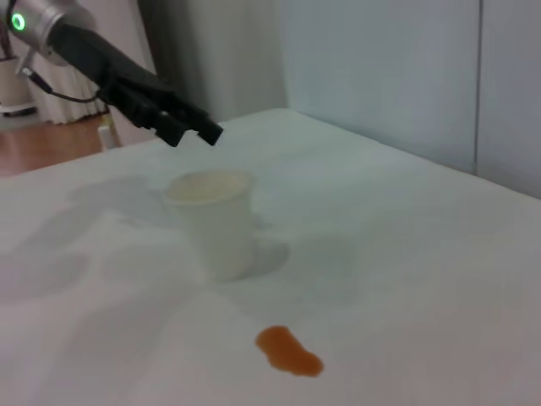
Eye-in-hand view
From this vantage point, how far off is the spot at pixel column 345, row 201, in cm? 55.0
Depth estimate for the spot at pixel column 201, row 13, please. Give it in cm. 141.0
Is the spot at pixel column 519, row 325 or is the spot at pixel column 308, row 174 the farther one from the camera? spot at pixel column 308, row 174
